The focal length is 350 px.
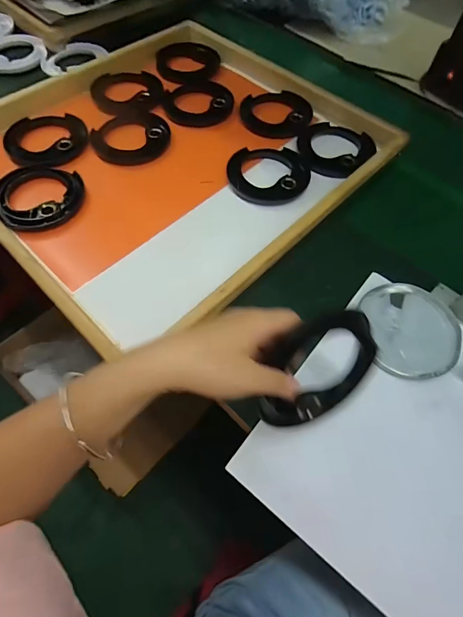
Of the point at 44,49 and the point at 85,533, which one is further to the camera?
the point at 85,533

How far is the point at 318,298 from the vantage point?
46.3 cm

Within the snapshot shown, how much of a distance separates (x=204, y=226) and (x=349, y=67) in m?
0.61

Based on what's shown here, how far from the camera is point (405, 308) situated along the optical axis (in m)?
0.47

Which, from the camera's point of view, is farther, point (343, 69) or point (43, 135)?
point (343, 69)

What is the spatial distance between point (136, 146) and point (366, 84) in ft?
1.78

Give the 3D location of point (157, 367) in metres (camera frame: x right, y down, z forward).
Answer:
(-0.051, 0.041, 0.245)

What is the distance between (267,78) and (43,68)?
1.472 feet

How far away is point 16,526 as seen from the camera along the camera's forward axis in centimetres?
22.8

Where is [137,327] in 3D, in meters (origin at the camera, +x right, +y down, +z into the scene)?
(-0.128, 0.026, 0.478)

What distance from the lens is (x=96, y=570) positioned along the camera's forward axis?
2.880 feet

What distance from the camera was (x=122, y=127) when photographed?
2.003 ft

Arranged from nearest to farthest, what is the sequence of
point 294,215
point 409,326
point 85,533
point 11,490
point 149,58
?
point 11,490 → point 409,326 → point 294,215 → point 149,58 → point 85,533

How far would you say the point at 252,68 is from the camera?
71.4cm

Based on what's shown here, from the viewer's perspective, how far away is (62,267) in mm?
497

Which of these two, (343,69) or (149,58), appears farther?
(343,69)

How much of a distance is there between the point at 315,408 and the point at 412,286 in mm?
255

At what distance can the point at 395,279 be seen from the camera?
494 mm

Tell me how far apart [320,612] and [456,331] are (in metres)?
0.37

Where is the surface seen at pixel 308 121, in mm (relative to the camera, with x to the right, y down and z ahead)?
(141, -341, 639)

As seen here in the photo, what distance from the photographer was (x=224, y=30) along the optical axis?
0.90 meters

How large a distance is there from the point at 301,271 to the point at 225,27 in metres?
0.79

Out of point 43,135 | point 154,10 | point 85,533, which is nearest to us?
point 43,135
